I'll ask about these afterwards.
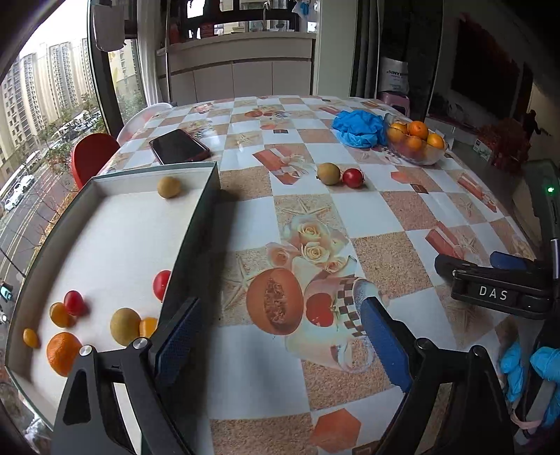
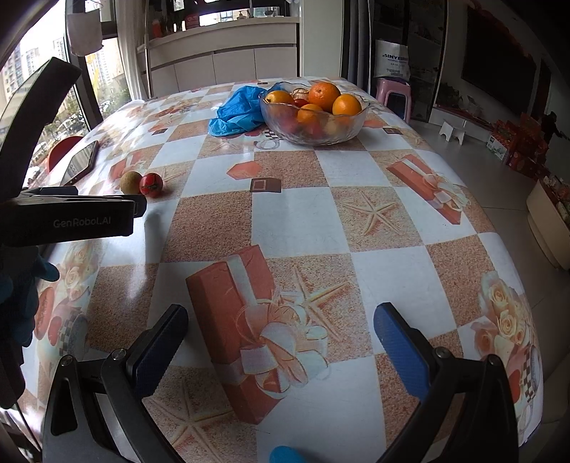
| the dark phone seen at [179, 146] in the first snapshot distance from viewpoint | 0.306 meters |
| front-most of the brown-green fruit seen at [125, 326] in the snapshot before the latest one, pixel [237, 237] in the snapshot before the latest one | The brown-green fruit seen at [125, 326] in the snapshot before the latest one |
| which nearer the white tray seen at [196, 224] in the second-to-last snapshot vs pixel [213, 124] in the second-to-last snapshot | The white tray seen at [196, 224] in the second-to-last snapshot |
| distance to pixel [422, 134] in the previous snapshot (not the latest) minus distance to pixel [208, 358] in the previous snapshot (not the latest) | 0.167 meters |
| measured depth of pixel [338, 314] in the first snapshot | 0.146 meters |
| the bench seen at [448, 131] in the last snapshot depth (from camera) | 1.605 meters |
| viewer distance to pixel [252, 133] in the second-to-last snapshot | 0.348 meters |
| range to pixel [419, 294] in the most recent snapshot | 0.116 meters |
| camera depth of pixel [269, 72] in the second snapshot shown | 1.250 meters |
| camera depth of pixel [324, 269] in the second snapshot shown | 0.131 meters |
